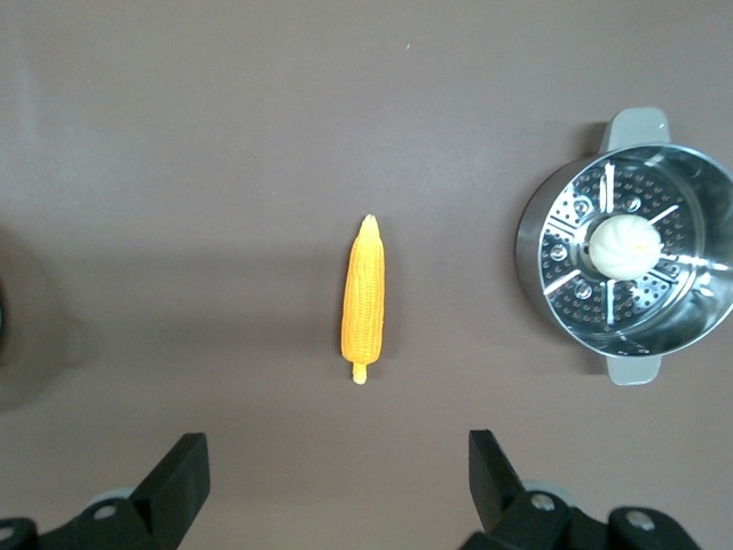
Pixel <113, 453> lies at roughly 0.604 metres from the camera.
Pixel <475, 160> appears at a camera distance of 0.540 metres.
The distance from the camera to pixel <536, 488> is 0.609 metres.
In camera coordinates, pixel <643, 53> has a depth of 0.519 metres.
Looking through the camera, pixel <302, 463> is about 0.605 metres away.
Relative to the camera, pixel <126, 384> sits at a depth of 0.588 metres.
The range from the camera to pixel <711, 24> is 0.513 metres.
